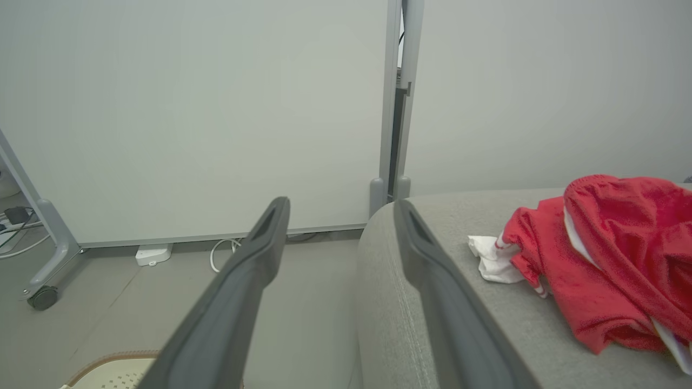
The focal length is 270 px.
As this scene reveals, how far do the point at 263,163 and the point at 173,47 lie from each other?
320mm

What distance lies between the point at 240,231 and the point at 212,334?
2.669ft

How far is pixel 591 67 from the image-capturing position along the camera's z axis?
63.7 centimetres

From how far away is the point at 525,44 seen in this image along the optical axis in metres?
0.605

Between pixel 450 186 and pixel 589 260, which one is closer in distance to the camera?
pixel 589 260

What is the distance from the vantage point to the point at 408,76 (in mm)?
633

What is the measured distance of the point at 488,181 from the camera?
2.637ft

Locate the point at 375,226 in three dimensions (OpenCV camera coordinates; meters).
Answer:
(0.053, 0.057, 0.452)

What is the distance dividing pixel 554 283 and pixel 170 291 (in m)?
0.861

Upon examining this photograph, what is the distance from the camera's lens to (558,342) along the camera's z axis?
222mm

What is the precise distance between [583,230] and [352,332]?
1.732 feet

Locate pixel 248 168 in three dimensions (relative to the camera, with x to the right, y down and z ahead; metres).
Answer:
(-0.259, -0.065, 0.714)

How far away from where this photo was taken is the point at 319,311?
2.200 ft

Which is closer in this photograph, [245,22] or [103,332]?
[245,22]

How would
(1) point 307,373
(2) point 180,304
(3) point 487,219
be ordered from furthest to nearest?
(2) point 180,304 > (1) point 307,373 > (3) point 487,219

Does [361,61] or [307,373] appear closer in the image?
[307,373]

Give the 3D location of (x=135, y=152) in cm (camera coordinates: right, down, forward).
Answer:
(-53.4, -10.2, 66.2)

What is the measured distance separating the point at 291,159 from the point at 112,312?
62.0 cm

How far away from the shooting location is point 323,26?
56.4 centimetres

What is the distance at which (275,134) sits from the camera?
675 millimetres

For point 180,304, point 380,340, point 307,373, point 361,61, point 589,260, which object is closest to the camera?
point 589,260

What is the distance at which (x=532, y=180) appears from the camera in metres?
0.811

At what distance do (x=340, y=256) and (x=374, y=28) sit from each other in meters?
0.629
